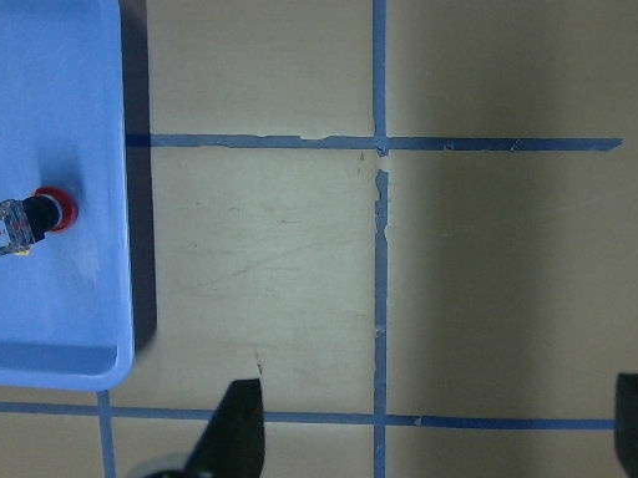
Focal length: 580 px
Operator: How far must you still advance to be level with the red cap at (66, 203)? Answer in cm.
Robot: The red cap at (66, 203): 30.2 cm.
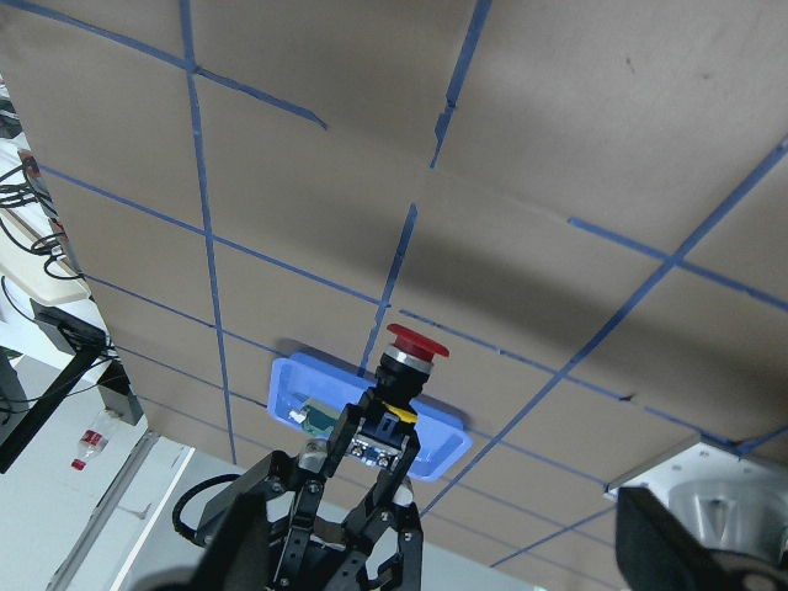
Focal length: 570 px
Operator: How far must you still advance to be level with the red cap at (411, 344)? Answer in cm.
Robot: The red cap at (411, 344): 19.0 cm.
